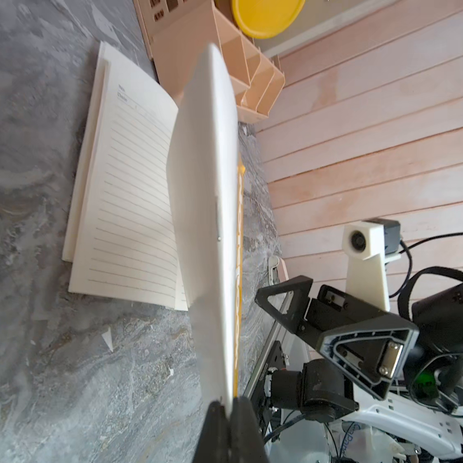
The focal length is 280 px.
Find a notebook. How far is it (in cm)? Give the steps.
Pixel: (119, 246)
Edges: (113, 47), (125, 299)
Size in pixels = sqrt((125 - 113)^2 + (299 - 47)^2) = 252 px
Physical size ≈ 22.8 cm
Distance = focal length * physical size / size in pixels = 280 * 22.8 / 252 = 25.3 cm
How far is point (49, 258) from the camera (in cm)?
20.7
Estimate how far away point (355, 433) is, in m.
0.850
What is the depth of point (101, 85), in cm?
25.8
